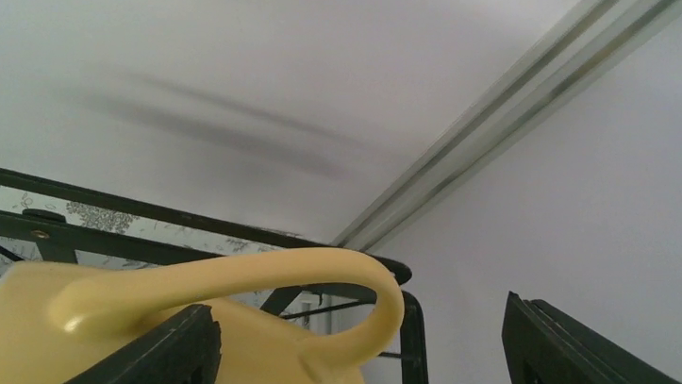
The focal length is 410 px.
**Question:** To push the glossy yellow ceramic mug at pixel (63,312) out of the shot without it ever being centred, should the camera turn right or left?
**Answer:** right

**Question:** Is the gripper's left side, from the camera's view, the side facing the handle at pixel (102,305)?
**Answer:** yes

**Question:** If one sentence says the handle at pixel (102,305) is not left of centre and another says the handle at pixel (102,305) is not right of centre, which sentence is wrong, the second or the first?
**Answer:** the first

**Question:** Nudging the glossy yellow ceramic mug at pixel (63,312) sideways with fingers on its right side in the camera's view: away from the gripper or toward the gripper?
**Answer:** away from the gripper

